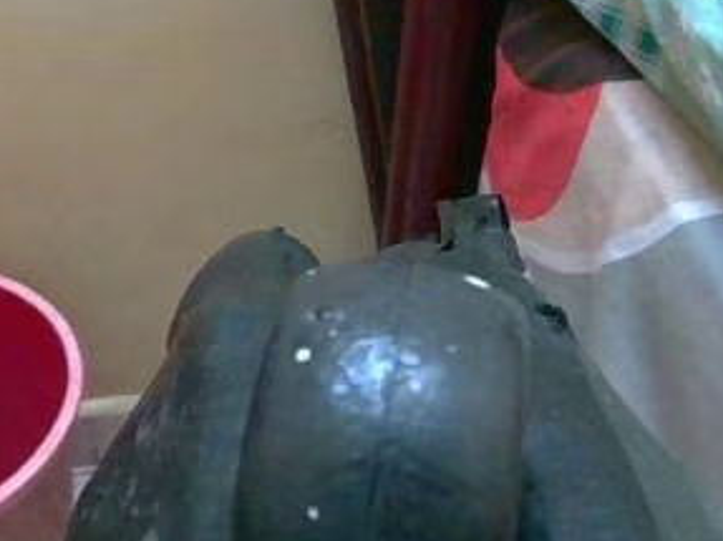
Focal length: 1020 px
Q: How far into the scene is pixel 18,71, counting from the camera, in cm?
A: About 70.6 cm.
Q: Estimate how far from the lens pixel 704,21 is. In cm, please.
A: About 39.2 cm.
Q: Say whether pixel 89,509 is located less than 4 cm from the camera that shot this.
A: No.
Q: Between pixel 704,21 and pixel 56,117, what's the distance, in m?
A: About 0.492 m.
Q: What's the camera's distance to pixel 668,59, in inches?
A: About 16.8 in.
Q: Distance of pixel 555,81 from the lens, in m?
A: About 0.510 m.
